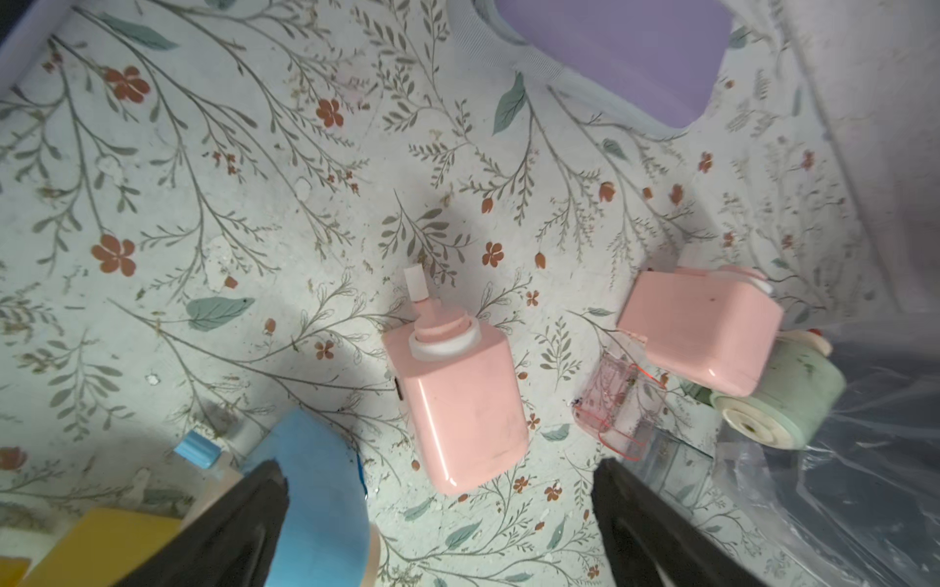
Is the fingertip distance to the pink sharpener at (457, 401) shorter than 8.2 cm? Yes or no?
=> yes
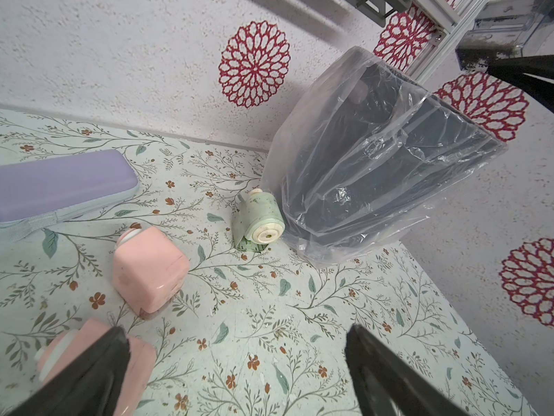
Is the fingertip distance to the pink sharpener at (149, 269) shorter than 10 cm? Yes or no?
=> no
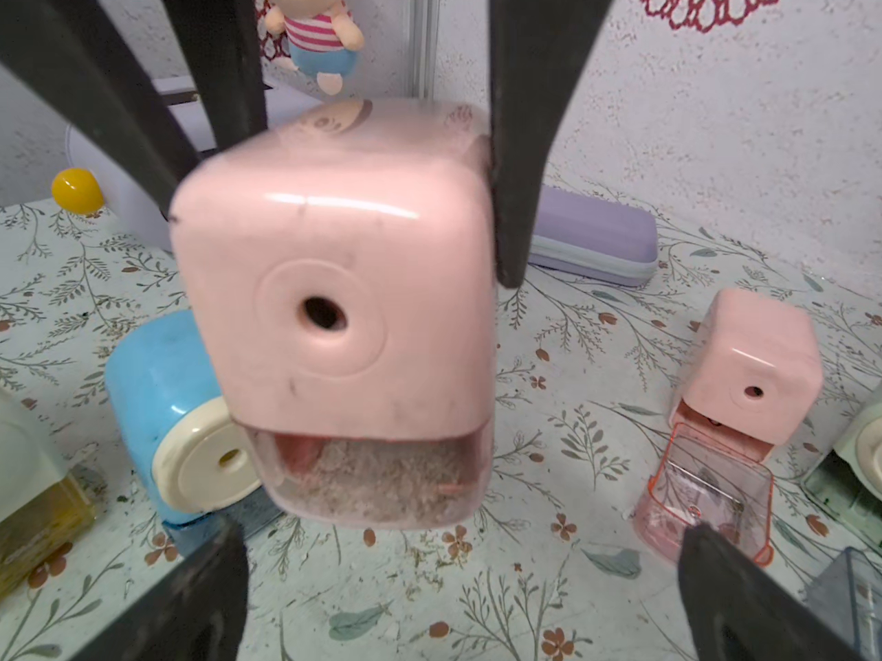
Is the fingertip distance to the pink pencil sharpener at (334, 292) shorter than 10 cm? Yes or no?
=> yes
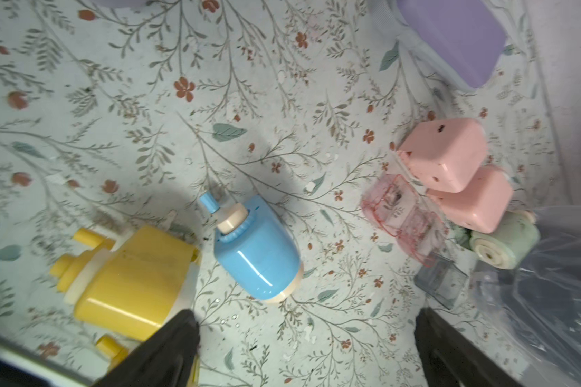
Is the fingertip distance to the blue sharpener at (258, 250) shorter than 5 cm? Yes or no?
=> no
